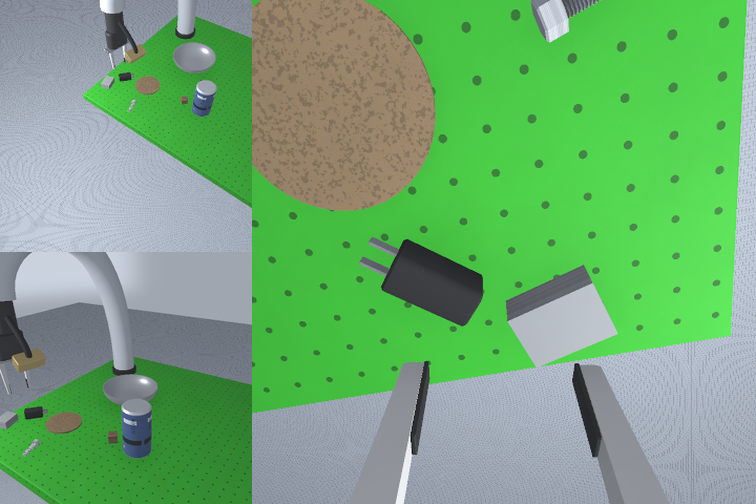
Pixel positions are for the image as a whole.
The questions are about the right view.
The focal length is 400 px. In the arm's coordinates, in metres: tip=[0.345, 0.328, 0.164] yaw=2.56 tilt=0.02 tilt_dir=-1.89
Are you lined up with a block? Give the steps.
Block: at (560, 317)
Where the gripper would land: (494, 237)
Error right in the image ≈ 0.036 m
Error up in the image ≈ -0.036 m
Image right, in the arm's axes = (cos(yaw), sin(yaw)) = (cos(2.56), sin(2.56)) = (-0.836, 0.549)
Image up, in the arm's axes = (-sin(yaw), cos(yaw)) = (-0.549, -0.836)
Move = error right × image right + error up × image up = 0.036 × (-0.836, 0.549) + (-0.036) × (-0.549, -0.836) = (-0.010, 0.050) m
New position = tip + move = (0.345, 0.328) + (-0.010, 0.050) = (0.335, 0.378) m
Distance to move = √((-0.010)² + 0.050²) = 0.051 m
Lined up (within 0.02 m)? 0.051 ≥ 0.02, so no
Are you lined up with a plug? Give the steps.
Plug: at (428, 281)
Where the gripper would land: (494, 237)
Error right in the image ≈ -0.031 m
Error up in the image ≈ -0.012 m
Image right, in the arm's axes = (cos(yaw), sin(yaw)) = (cos(2.56), sin(2.56)) = (-0.836, 0.549)
Image up, in the arm's axes = (-sin(yaw), cos(yaw)) = (-0.549, -0.836)
Move = error right × image right + error up × image up = -0.031 × (-0.836, 0.549) + (-0.012) × (-0.549, -0.836) = (0.033, -0.007) m
New position = tip + move = (0.345, 0.328) + (0.033, -0.007) = (0.378, 0.321) m
Distance to move = √(0.033² + (-0.007)²) = 0.034 m
Lined up (within 0.02 m)? 0.034 ≥ 0.02, so no
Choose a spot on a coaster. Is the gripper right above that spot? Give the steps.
Coaster: at (328, 101)
Where the gripper would land: (494, 237)
Error right in the image ≈ -0.078 m
Error up in the image ≈ 0.067 m
Image right, in the arm's axes = (cos(yaw), sin(yaw)) = (cos(2.56), sin(2.56)) = (-0.836, 0.549)
Image up, in the arm's axes = (-sin(yaw), cos(yaw)) = (-0.549, -0.836)
Move = error right × image right + error up × image up = -0.078 × (-0.836, 0.549) + 0.067 × (-0.549, -0.836) = (0.028, -0.099) m
New position = tip + move = (0.345, 0.328) + (0.028, -0.099) = (0.373, 0.229) m
Distance to move = √(0.028² + (-0.099)²) = 0.103 m
Lined up (within 0.02 m)? 0.103 ≥ 0.02, so no
